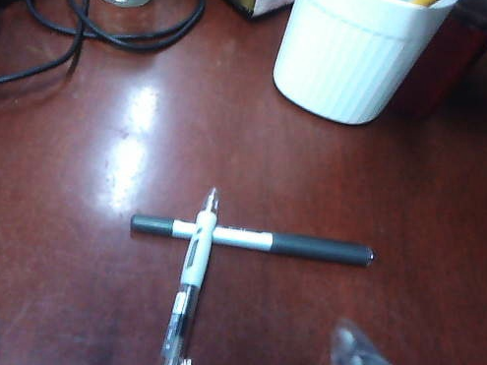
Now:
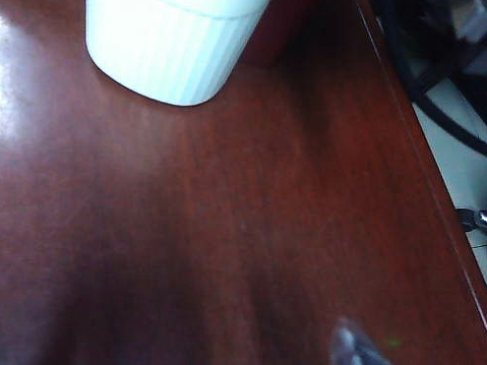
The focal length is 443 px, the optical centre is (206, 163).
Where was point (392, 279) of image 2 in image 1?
out of view
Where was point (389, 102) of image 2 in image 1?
out of view
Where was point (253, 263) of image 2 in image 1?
[386, 259]
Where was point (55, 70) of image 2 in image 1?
[246, 85]
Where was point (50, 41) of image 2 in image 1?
[246, 68]
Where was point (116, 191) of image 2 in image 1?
[276, 173]
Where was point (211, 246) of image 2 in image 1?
[348, 235]
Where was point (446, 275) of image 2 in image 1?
out of view
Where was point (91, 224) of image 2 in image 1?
[253, 191]
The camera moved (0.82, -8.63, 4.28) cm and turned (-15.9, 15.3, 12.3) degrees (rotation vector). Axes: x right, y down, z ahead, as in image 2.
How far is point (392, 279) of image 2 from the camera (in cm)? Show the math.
Same point in image 1: out of view, so can't triangulate
Depth ≈ 24.8 cm
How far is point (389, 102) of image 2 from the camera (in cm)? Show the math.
Same point in image 1: out of view, so can't triangulate
Depth ≈ 29.8 cm
